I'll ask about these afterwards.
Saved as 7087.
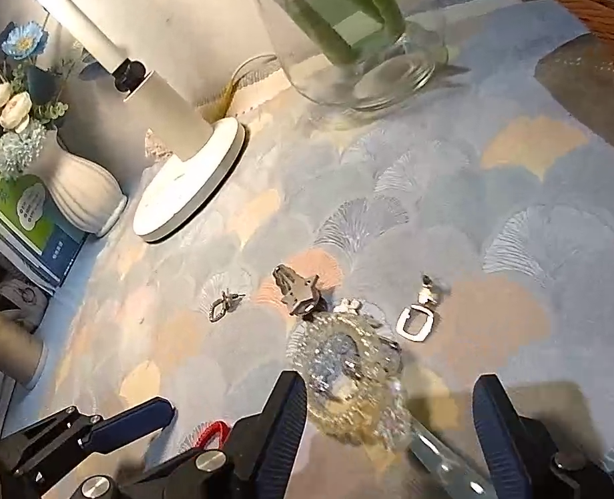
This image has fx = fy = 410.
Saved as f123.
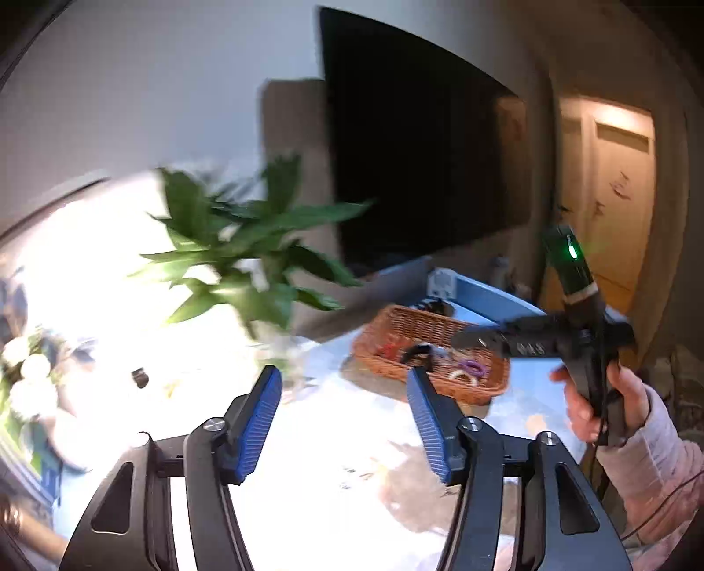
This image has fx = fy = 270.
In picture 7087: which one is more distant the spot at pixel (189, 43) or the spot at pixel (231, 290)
the spot at pixel (189, 43)

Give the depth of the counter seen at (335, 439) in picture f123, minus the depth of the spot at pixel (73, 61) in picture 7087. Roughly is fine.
-6 centimeters

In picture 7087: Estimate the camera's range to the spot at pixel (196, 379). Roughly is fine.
around 23 centimeters

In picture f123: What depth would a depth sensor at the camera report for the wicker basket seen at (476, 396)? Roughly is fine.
around 39 centimeters

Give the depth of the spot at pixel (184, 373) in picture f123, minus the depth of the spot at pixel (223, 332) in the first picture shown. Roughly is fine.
23 centimeters

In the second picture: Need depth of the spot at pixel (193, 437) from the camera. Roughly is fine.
around 7 centimeters

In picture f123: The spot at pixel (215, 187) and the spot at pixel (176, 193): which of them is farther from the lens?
the spot at pixel (215, 187)

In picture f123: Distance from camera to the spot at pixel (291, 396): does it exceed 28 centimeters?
yes

